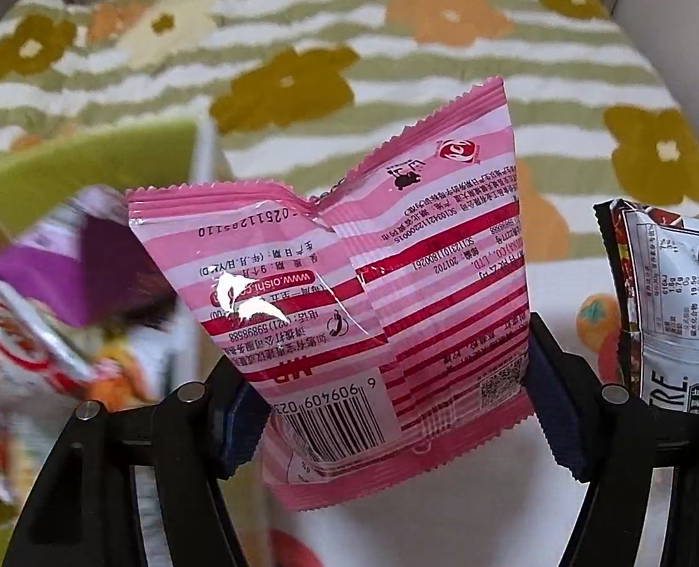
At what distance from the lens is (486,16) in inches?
26.52

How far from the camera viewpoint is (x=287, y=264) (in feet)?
0.292

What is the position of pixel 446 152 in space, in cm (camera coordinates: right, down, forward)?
(2.3, -3.1, 8.6)

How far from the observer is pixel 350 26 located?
0.673 m

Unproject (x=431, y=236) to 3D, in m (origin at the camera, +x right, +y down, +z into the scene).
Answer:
(0.019, -0.011, 0.088)

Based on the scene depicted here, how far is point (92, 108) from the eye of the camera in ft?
2.125

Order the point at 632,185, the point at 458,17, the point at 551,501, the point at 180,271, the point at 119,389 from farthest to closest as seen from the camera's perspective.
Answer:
the point at 458,17
the point at 632,185
the point at 551,501
the point at 119,389
the point at 180,271

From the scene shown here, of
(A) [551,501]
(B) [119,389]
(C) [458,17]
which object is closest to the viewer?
(B) [119,389]

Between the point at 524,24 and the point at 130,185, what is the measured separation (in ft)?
2.836

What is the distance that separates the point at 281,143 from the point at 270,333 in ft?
1.758

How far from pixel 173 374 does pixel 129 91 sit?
0.754 m

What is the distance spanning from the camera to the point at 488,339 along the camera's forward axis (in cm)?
9.4

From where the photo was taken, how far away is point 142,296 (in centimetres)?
19.5

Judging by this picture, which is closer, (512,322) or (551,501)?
(512,322)

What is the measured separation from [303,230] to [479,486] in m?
0.219

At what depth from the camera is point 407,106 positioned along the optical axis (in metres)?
0.586

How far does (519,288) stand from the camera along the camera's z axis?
0.295 ft

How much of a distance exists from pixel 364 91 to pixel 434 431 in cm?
62.1

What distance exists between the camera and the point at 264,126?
58.3 centimetres

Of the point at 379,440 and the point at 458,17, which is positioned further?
the point at 458,17

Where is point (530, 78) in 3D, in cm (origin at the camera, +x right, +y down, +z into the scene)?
(33.9, -38.5, 59.9)

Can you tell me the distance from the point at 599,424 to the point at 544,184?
53.4 cm

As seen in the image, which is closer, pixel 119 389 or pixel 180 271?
pixel 180 271
